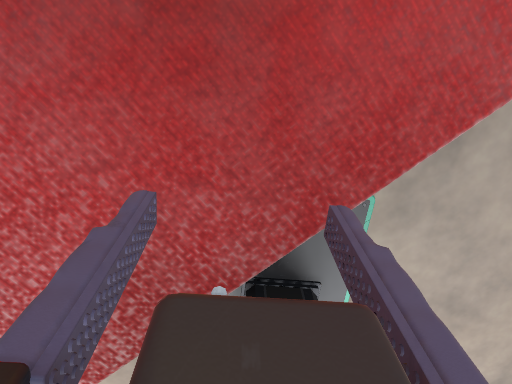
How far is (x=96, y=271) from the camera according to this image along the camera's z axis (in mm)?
103

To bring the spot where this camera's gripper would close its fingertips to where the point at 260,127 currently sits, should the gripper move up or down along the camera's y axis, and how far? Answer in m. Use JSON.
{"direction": "up", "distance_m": 0.053}

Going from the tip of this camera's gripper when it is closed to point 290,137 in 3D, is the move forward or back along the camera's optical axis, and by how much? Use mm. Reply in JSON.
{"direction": "forward", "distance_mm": 64}

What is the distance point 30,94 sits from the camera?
21.5 cm

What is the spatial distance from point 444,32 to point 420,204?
103.9 centimetres

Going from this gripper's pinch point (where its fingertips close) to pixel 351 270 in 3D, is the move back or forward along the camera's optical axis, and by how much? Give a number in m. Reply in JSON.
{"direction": "back", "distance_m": 0.038}

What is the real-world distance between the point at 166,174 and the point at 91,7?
0.347 feet

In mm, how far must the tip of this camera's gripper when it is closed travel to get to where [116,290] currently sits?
72

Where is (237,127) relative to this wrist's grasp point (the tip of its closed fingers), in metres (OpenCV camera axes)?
(-0.006, -0.053, 0.060)

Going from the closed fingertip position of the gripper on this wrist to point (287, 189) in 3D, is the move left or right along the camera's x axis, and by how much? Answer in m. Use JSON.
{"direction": "right", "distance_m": 0.028}

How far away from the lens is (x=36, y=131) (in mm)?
223

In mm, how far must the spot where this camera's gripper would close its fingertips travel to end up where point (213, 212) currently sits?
86

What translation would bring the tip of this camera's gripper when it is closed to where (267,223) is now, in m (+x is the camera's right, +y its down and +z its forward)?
(0.015, 0.012, 0.088)

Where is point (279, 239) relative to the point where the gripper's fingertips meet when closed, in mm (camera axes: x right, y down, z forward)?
(24, 25, 93)

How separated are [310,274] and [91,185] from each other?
2.570 feet

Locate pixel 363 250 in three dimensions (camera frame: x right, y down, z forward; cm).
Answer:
(4.0, 2.2, 13.0)

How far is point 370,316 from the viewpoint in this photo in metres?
0.05

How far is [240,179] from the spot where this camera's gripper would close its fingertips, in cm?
7.6

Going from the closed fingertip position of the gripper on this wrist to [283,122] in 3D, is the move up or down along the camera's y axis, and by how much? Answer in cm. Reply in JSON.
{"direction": "up", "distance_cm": 5.6}

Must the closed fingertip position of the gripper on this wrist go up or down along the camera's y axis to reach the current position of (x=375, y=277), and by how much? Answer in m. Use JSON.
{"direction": "down", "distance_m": 0.017}
